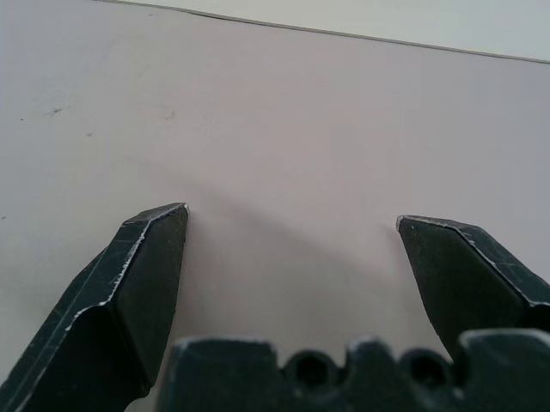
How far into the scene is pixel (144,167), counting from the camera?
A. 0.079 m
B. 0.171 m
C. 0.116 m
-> C. 0.116 m
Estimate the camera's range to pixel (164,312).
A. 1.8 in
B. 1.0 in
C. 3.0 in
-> C. 3.0 in
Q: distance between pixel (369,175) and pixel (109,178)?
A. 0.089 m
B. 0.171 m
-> A. 0.089 m
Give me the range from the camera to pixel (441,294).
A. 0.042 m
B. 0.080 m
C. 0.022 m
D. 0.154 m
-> B. 0.080 m
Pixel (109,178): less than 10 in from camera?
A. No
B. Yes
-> B. Yes
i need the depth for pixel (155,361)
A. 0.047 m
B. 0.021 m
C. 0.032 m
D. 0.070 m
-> D. 0.070 m
